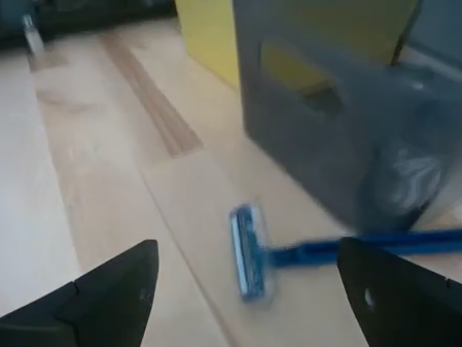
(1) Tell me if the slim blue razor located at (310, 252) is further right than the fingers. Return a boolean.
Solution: True
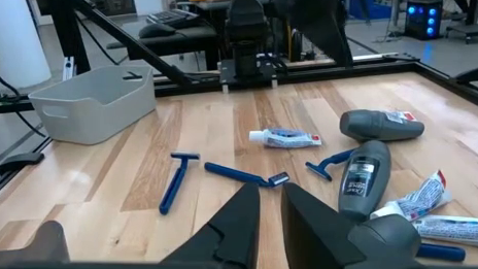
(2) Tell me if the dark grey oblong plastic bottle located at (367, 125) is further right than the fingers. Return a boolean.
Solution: True
